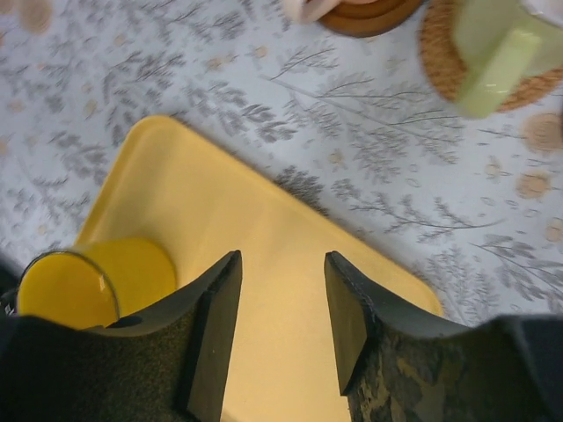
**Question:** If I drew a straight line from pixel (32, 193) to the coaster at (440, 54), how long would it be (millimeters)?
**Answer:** The Euclidean distance from pixel (32, 193) to the coaster at (440, 54) measures 394 mm.

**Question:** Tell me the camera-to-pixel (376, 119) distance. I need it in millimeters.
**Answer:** The camera is separated from pixel (376, 119) by 269 mm.

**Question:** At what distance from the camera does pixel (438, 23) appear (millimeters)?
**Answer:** The estimated depth of pixel (438, 23) from the camera is 247 mm.

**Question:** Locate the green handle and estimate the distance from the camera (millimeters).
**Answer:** (497, 54), 154 mm

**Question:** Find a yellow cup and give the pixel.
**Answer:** (84, 286)

